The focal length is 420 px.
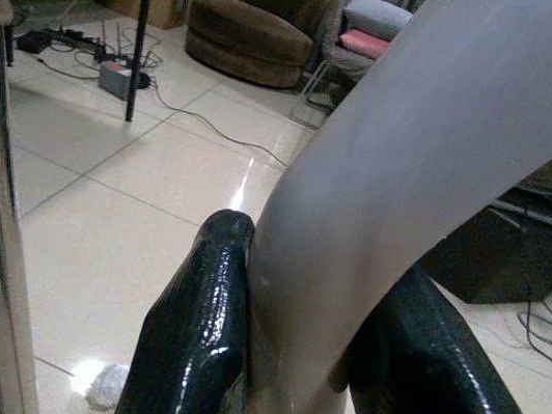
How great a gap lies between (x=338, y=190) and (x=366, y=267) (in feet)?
0.04

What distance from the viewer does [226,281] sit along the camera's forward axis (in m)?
0.06

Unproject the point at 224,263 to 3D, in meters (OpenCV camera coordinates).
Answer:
(-0.008, 0.009, 0.067)

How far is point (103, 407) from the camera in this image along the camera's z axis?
707 mm

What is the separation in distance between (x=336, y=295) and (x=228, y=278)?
0.02 meters

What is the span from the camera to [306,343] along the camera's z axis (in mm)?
66

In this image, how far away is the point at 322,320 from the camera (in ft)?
0.21

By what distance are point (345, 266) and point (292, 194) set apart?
1.3cm

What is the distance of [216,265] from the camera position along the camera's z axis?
6.6cm

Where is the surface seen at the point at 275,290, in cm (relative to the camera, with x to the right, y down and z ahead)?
(0.0, 1.3, 6.5)

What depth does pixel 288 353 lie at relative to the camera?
68 mm

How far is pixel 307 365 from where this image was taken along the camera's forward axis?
0.224 feet

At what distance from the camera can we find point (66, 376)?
0.74 metres

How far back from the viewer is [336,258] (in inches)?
2.33

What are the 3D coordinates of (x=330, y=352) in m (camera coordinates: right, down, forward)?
(0.008, 0.022, 0.067)
